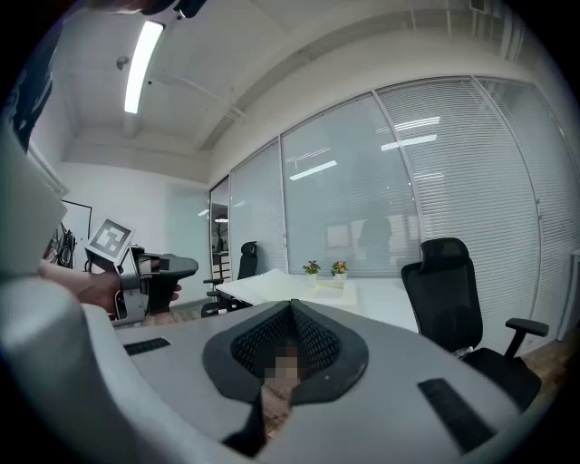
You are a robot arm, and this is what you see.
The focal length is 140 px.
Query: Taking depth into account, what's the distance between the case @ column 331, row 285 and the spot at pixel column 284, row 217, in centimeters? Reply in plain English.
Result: The case @ column 331, row 285 and the spot at pixel column 284, row 217 are 80.0 centimeters apart.
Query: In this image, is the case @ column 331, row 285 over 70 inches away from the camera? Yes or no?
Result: no
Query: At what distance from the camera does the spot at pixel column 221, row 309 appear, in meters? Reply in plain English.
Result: Along the camera's viewing axis, the spot at pixel column 221, row 309 is 1.226 meters out.
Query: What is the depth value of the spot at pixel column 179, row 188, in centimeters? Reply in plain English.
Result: In this image, the depth of the spot at pixel column 179, row 188 is roughly 220.5 centimeters.
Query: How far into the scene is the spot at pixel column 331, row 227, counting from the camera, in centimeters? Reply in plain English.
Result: The distance from the camera to the spot at pixel column 331, row 227 is 105.8 centimeters.
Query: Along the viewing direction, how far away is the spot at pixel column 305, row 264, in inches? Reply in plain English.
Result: The spot at pixel column 305, row 264 has a depth from the camera of 46.5 inches.
